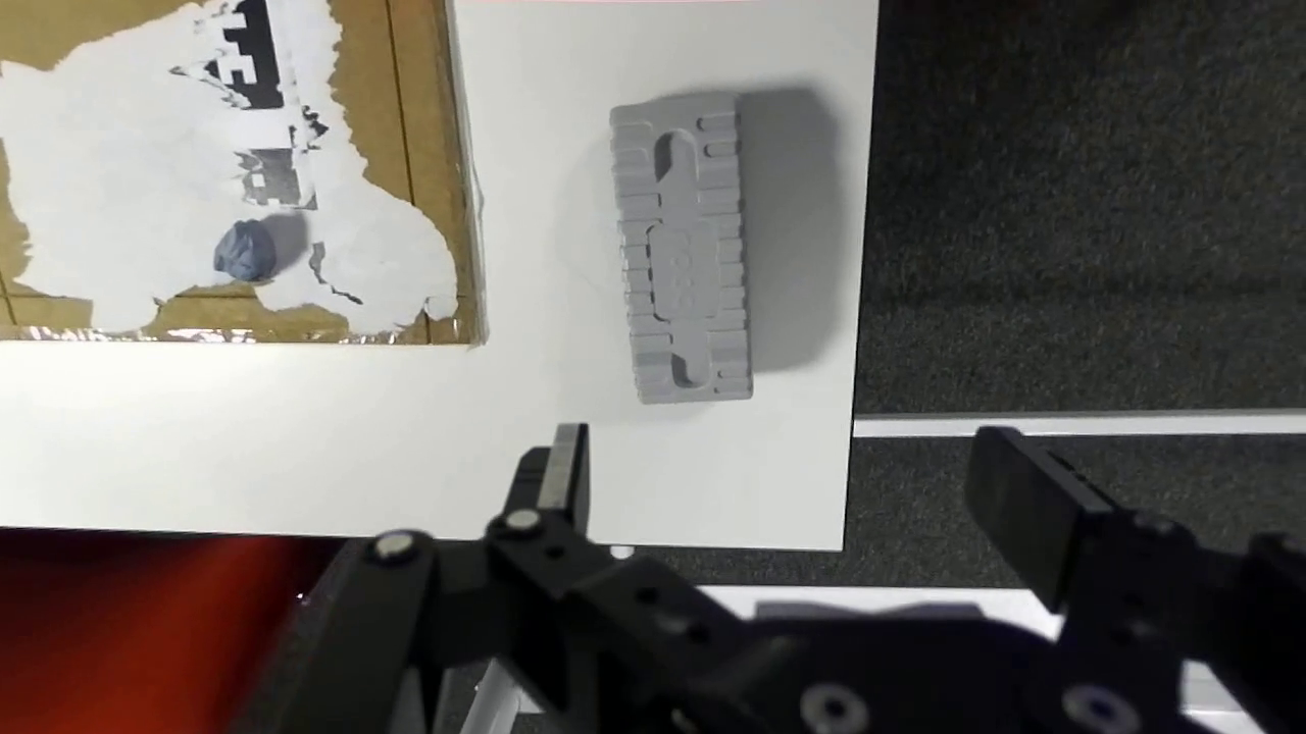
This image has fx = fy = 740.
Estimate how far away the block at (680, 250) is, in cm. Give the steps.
Real size ≈ 12.6 cm
Edge pixels: (672, 98), (689, 401)
Size in the image = √((689 - 672)² + (401 - 98)²) = 303 px
Distance = focal length · real size / size in the image = 740 · 12.6 / 303 = 30.8 cm
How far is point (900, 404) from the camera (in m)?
1.163
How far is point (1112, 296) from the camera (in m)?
1.073
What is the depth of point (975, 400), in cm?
114.6
